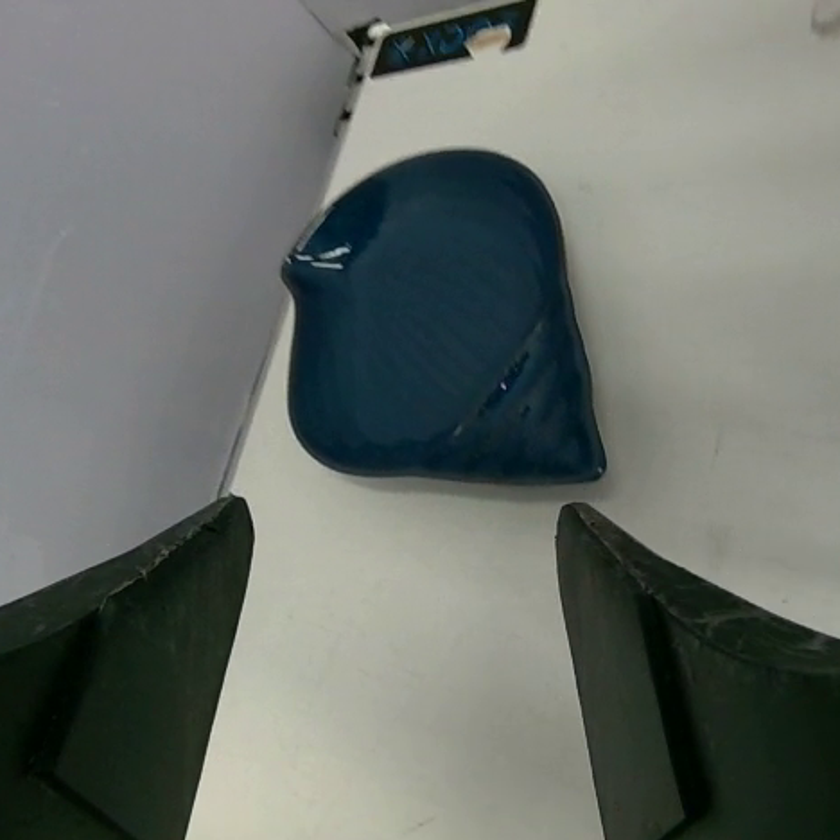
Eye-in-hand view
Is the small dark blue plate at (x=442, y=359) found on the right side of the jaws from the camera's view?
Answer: yes
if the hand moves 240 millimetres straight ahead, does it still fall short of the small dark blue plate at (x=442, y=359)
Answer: no
